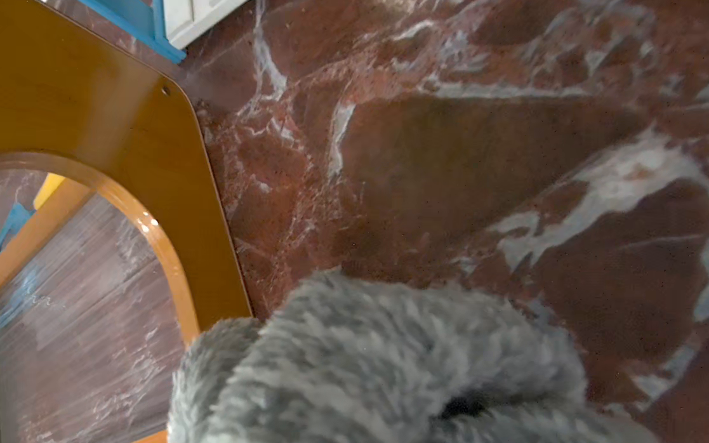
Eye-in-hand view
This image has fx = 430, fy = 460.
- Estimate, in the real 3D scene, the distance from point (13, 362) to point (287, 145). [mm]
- 302 mm
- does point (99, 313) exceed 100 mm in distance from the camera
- yes
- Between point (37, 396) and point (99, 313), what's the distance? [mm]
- 102 mm
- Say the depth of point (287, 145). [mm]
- 210 mm
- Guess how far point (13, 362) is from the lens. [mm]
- 294 mm
